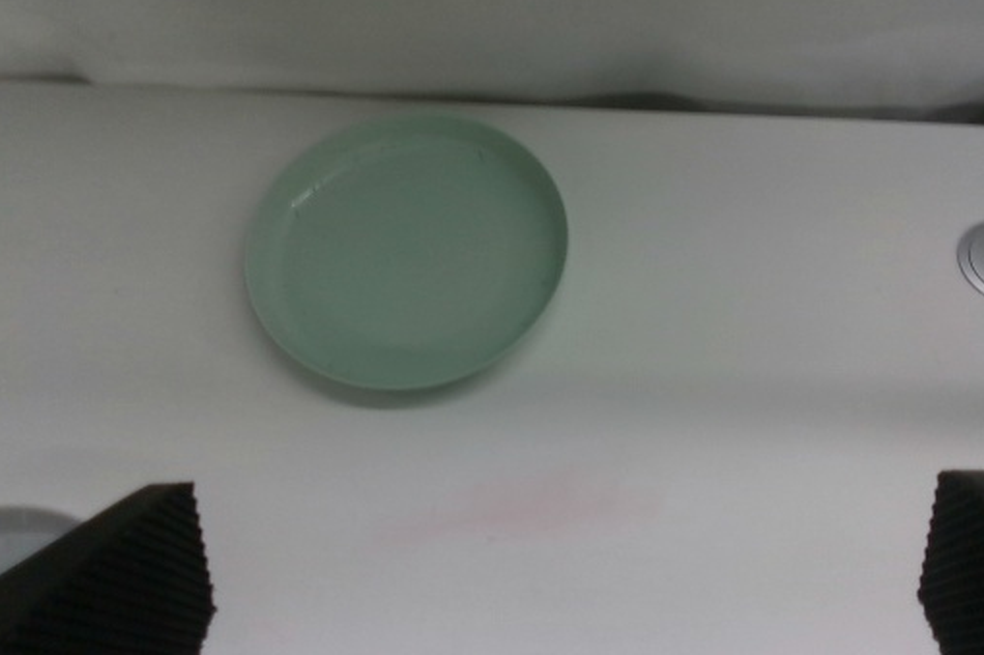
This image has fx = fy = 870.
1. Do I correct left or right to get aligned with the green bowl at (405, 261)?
Easy: left.
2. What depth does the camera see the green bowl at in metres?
About 0.535 m from the camera.
